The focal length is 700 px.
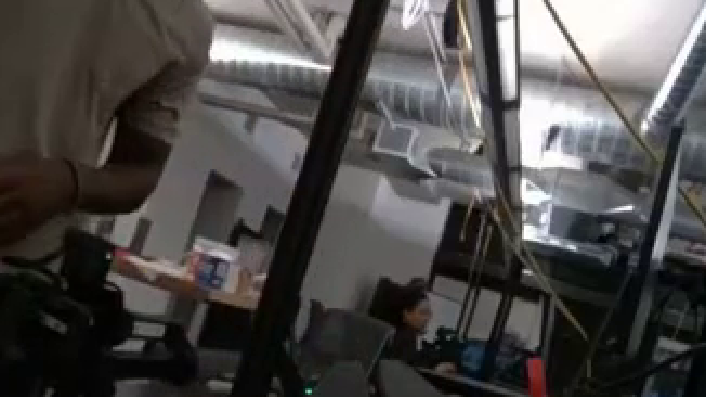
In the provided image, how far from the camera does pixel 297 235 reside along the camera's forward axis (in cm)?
81.1

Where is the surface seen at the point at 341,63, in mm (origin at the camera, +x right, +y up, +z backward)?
(-17, 156, -846)

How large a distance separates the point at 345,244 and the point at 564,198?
1.40m

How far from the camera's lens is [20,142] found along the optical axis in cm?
81.4

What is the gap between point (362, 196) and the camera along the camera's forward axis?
470.4 centimetres

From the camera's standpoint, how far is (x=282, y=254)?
80.9 centimetres

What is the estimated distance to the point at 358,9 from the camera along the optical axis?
0.86 m

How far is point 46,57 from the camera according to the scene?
827 mm

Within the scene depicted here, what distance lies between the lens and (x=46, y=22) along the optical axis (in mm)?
826

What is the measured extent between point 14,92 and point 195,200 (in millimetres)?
4244

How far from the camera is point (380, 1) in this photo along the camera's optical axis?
2.834 feet

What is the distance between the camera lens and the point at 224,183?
5.08 meters

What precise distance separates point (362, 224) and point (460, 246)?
64.5 centimetres

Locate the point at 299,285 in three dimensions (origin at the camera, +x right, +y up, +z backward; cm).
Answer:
(-6.4, -10.2, -81.1)

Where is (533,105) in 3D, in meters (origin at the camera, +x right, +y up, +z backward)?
(0.889, 0.454, -3.637)
